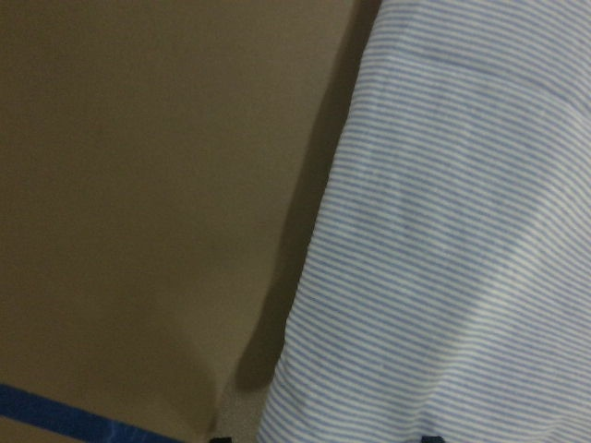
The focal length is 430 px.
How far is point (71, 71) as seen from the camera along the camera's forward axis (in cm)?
13.9

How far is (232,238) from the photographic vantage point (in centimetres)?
15.2

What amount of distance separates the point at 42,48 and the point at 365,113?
0.109 meters

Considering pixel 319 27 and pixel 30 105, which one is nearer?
pixel 30 105

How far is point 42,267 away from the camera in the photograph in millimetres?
137

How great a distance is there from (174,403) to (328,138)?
11.0cm

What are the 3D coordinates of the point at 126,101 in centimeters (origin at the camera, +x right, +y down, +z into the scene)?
(-5.7, -4.1, 14.4)

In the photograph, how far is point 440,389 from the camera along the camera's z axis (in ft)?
0.517

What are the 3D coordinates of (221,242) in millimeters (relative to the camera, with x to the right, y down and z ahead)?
(-26, 6, 151)

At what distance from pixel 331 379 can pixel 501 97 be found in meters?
0.121

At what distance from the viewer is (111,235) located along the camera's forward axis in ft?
0.466

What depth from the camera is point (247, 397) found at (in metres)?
0.157

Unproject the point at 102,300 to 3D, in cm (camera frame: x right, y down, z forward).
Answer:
(-6.4, 2.5, 14.2)

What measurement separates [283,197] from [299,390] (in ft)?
0.225

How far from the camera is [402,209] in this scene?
0.503 ft

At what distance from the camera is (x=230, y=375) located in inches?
6.09

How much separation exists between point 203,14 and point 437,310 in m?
0.133

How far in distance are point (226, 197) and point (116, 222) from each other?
37 millimetres

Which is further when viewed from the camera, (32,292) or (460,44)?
(460,44)

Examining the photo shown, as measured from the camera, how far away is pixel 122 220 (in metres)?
0.143
